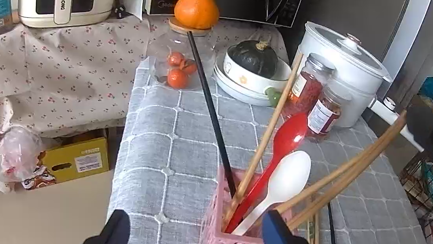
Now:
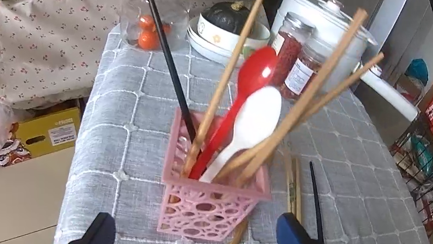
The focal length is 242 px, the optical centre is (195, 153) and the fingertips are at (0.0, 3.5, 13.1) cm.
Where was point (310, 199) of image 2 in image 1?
[327, 235]
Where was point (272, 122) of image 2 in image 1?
[301, 181]
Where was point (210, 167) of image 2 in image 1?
[247, 218]
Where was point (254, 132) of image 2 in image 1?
[286, 189]
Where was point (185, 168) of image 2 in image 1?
[225, 219]
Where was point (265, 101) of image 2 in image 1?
[297, 163]
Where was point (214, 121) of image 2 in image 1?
[252, 178]
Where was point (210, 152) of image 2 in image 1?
[247, 205]
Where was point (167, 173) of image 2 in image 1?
[217, 231]
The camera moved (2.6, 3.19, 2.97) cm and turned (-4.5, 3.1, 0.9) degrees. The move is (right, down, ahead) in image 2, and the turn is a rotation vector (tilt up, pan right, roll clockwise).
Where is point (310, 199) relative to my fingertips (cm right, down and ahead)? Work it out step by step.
Match in image 1: (327, 235)
Lens distortion: too large to triangulate
Depth by eye ≈ 29.4 cm
Right of the camera ≈ 15.5 cm
Down from the camera ≈ 6.2 cm
Offset = (right, down, depth) - fingertips = (15.5, 6.2, 29.4) - (0.0, 3.5, 13.1) = (15.5, 2.7, 16.3) cm
If I closed now, would that point be between the fingertips? no
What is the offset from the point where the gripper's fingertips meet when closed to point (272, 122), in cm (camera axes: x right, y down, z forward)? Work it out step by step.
Match in image 1: (301, 181)
Lens distortion: too large to triangulate
Depth by eye ≈ 17.6 cm
Right of the camera ≈ 5.8 cm
Down from the camera ≈ -2.3 cm
Offset = (right, down, depth) - fingertips = (5.8, -2.3, 17.6) - (0.0, 3.5, 13.1) = (5.8, -5.8, 4.5) cm
If I closed now, would that point be between the fingertips? no
